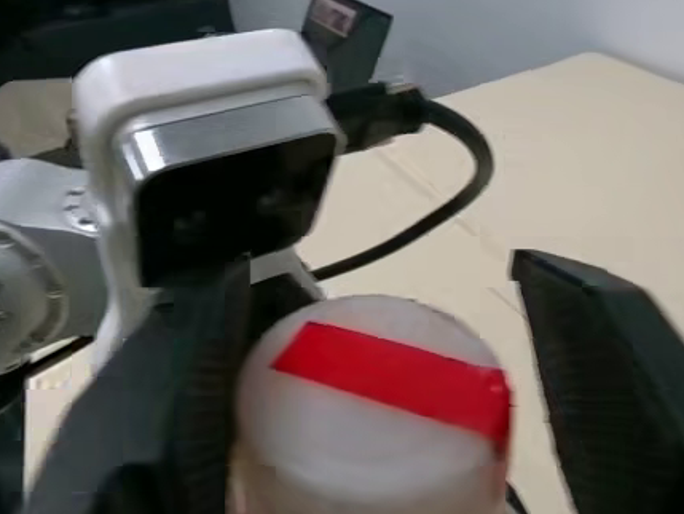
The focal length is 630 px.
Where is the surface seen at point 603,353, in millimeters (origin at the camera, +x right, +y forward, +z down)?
(31, 77, 11)

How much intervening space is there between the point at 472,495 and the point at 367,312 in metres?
0.030

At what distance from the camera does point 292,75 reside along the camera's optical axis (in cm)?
11.6

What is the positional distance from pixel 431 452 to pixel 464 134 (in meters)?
0.103

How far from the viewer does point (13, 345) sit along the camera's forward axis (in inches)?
8.55

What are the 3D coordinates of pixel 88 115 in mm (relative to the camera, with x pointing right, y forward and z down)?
(-44, 106, -24)

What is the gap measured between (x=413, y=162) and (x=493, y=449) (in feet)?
1.909

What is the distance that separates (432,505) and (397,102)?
0.283ft

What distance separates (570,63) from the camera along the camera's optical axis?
2.639ft

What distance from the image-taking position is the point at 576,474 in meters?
0.086

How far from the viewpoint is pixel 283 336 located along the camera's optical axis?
0.098 meters

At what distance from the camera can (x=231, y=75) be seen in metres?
0.111

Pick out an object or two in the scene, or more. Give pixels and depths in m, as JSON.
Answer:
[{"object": "cap", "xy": [367, 468], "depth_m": 0.083}]

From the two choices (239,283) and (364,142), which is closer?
(239,283)

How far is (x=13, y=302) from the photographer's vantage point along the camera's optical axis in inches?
8.04

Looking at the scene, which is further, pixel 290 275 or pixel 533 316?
pixel 290 275

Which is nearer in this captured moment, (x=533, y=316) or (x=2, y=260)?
(x=533, y=316)

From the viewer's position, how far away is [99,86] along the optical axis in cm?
10.6
